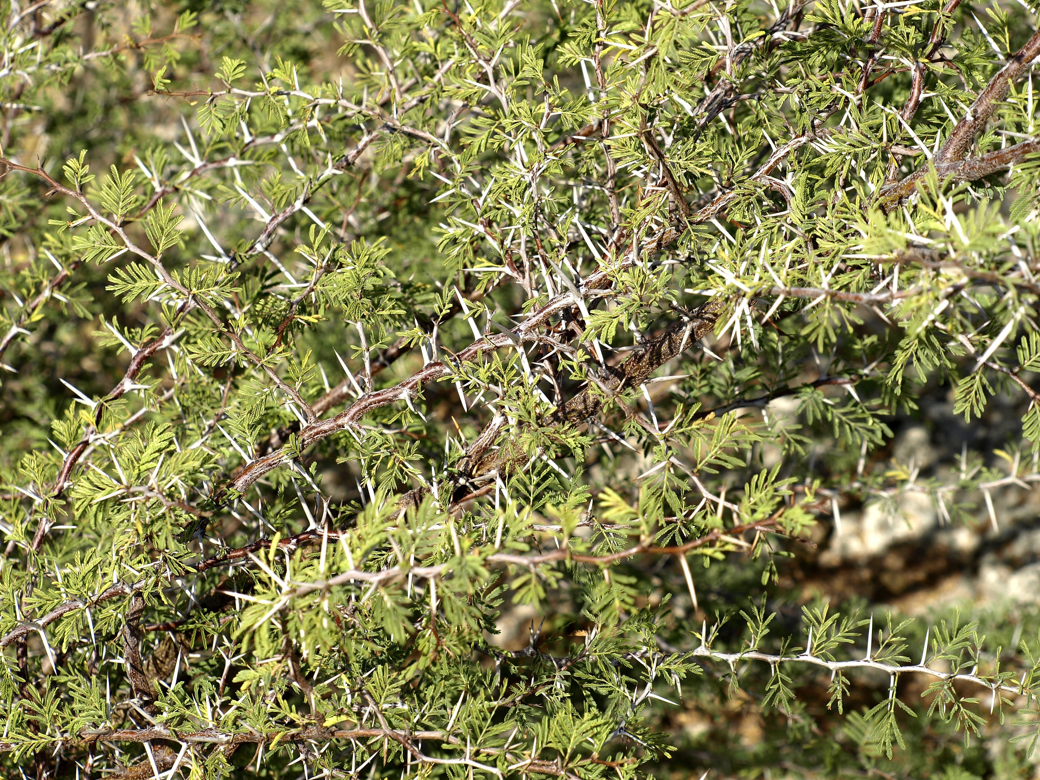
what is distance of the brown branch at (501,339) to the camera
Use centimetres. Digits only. 45.6
